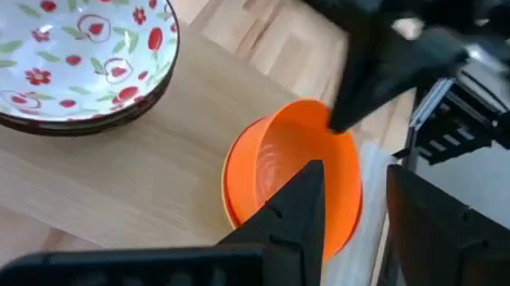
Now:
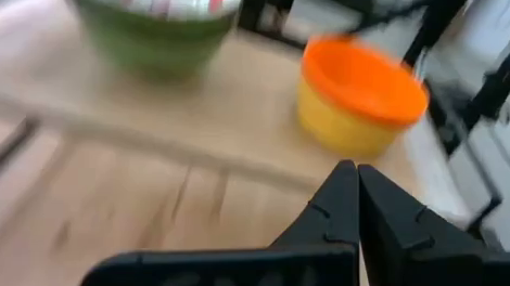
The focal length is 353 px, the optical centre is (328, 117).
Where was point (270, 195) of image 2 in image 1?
hidden
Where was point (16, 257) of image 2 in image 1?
out of view
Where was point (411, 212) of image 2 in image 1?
on the gripper
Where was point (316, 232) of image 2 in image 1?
on the gripper
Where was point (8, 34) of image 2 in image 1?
out of view
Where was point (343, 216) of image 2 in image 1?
on the gripper
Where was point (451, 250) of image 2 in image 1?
on the gripper
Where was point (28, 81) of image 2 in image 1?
out of view
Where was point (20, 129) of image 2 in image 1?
out of view
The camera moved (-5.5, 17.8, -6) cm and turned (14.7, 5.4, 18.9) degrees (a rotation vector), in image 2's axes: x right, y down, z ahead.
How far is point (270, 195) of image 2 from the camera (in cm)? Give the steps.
Same point in image 1: hidden, so can't triangulate
Depth ~ 29.0 cm
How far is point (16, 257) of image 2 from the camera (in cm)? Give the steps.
Same point in image 1: out of view, so can't triangulate
Depth ~ 19.3 cm
